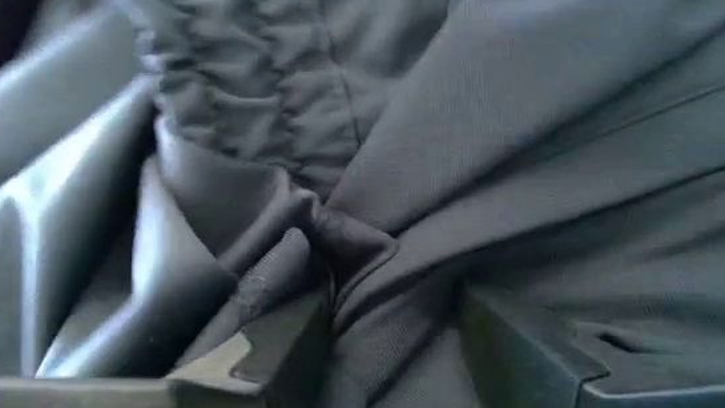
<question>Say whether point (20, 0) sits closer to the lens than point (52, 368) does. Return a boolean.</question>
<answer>false</answer>
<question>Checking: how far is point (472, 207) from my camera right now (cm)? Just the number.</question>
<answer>9.2</answer>
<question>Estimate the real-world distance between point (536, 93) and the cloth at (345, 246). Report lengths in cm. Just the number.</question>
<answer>5.1</answer>
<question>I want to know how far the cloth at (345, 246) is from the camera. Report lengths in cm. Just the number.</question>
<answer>9.5</answer>
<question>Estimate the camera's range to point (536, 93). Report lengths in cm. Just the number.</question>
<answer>8.9</answer>
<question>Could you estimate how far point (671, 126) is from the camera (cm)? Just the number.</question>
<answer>9.1</answer>
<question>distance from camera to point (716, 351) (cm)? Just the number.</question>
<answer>8.4</answer>
